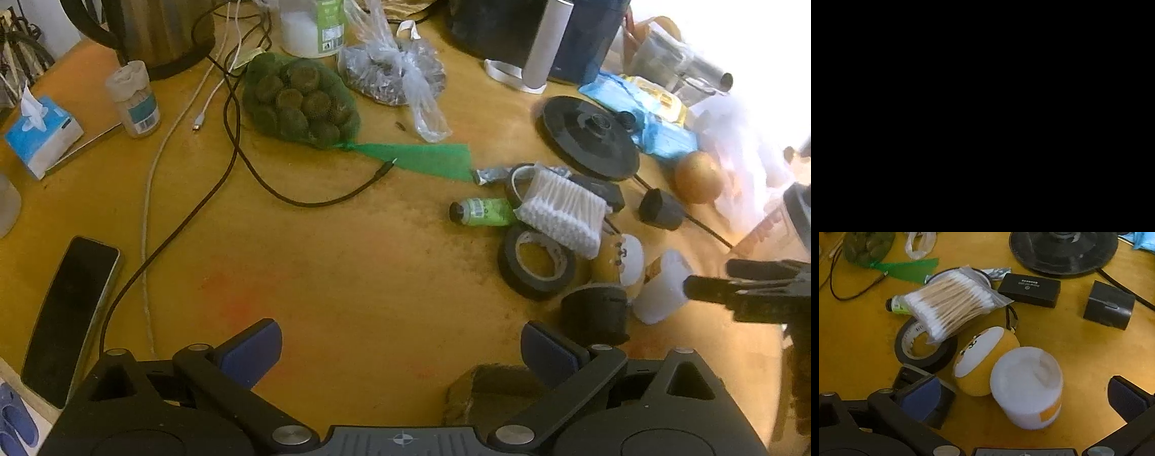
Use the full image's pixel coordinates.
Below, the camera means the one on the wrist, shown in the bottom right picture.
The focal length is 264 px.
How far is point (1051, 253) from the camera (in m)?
0.327
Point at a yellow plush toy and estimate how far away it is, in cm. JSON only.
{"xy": [981, 360], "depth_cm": 21.2}
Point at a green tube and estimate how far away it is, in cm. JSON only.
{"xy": [895, 305], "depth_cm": 30.1}
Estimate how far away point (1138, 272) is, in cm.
31.0
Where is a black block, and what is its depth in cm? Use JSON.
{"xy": [1109, 305], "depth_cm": 24.9}
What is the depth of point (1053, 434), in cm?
21.5
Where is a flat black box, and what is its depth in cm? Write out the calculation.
Location: (1028, 290)
Endpoints: (1000, 284), (1057, 294)
Apparent size = √((1057 − 1000)² + (294 − 284)²) = 58 px
Physical size ≈ 6.9 cm
Depth = focal length × physical size ÷ apparent size = 264 × 6.9 ÷ 58 = 31.4 cm
